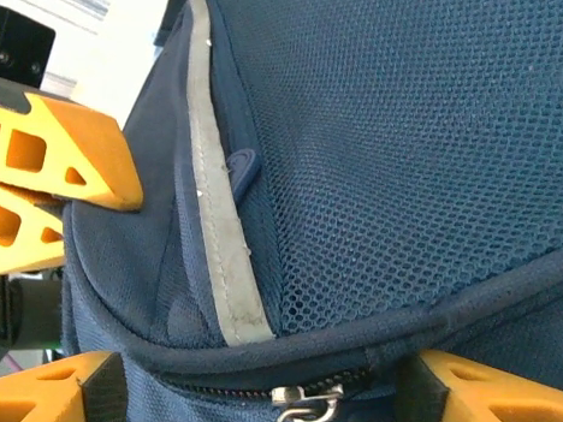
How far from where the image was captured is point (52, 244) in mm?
126

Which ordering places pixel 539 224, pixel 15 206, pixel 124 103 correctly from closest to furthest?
pixel 539 224
pixel 15 206
pixel 124 103

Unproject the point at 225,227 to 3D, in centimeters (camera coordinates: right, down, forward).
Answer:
(-1.3, 0.4, 10.9)

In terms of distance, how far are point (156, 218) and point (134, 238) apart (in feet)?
0.037

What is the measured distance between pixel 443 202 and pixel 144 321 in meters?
0.067

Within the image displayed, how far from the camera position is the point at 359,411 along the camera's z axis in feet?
0.311

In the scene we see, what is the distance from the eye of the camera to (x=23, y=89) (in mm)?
123

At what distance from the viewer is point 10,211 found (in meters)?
0.130

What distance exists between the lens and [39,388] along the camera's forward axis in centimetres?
7.2

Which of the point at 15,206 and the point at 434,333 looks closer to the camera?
the point at 434,333

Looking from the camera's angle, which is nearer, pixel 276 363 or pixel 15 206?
pixel 276 363

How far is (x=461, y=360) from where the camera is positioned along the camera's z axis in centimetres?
8.6

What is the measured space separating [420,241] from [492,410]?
0.030 metres

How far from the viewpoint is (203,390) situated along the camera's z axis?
0.304 feet

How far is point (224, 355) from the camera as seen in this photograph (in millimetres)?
88

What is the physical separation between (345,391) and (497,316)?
0.099ft

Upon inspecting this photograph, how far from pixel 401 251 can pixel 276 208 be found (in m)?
0.033

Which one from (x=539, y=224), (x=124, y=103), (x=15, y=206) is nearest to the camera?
(x=539, y=224)

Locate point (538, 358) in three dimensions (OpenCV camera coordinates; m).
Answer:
(0.046, 0.026, 0.086)

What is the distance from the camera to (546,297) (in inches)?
3.25

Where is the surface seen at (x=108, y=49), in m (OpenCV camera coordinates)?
(-0.193, -0.180, 0.516)

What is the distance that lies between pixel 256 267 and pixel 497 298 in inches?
1.89
